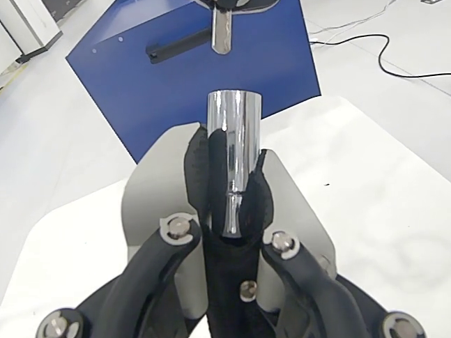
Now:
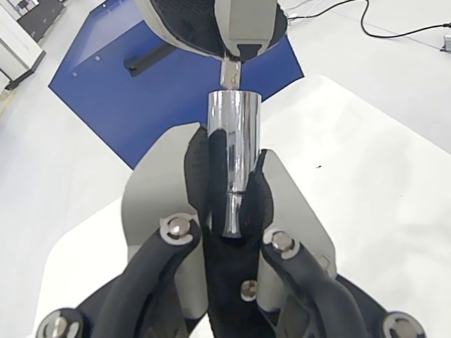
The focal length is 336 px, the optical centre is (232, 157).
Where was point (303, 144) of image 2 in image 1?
[313, 160]
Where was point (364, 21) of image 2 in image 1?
[381, 58]
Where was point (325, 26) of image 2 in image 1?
[344, 56]
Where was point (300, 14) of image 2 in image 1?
[321, 40]
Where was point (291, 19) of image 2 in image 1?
[311, 42]
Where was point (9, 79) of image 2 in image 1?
[21, 53]
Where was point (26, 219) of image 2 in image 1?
[11, 193]
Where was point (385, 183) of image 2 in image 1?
[393, 211]
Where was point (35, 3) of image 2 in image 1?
out of view
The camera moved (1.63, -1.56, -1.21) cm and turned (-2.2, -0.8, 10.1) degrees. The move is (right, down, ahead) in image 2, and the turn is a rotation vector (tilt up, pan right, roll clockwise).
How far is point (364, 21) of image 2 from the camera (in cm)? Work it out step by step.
In image 1: (381, 58)
Lens distortion: small
With the camera's turn undone = (381, 58) rotated by (2.2, 0.8, -10.1) degrees = (367, 18)
Disparity in x = 367 - 364 = 3 px, too small to triangulate
Depth ~ 185.0 cm
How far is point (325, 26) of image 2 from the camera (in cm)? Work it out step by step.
In image 1: (344, 56)
Lens distortion: small
With the camera's turn undone = (344, 56) rotated by (2.2, 0.8, -10.1) degrees = (330, 22)
Disparity in x = 330 - 325 = 5 px, too small to triangulate
Depth ~ 202.5 cm
